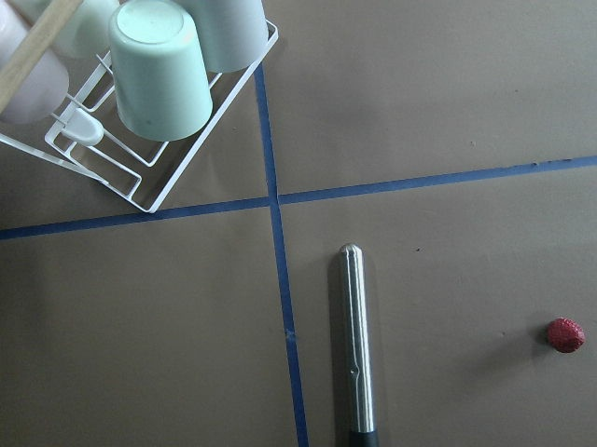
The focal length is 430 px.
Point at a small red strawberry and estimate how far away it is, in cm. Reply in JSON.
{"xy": [564, 334], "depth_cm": 39.5}
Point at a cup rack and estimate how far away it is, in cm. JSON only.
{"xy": [140, 168], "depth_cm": 43.2}
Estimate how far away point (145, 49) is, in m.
0.280
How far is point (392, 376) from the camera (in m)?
0.417
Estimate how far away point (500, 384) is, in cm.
41.5
